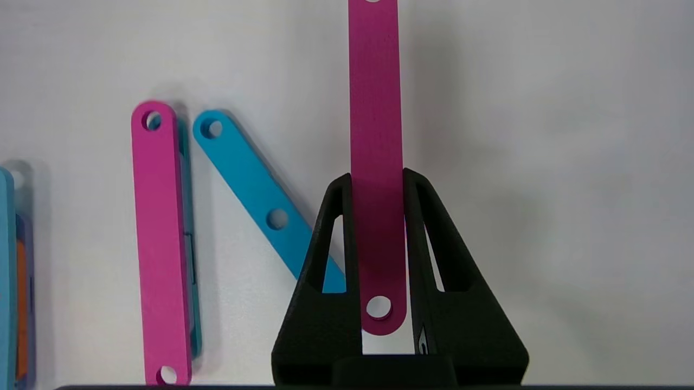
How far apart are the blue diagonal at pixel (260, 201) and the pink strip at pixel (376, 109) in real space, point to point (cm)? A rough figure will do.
7 cm
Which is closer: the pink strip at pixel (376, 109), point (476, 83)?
The pink strip at pixel (376, 109)
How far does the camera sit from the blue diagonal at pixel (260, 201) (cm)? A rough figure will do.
16 cm
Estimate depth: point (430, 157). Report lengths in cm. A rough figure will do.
16 cm
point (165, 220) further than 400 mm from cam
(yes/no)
No
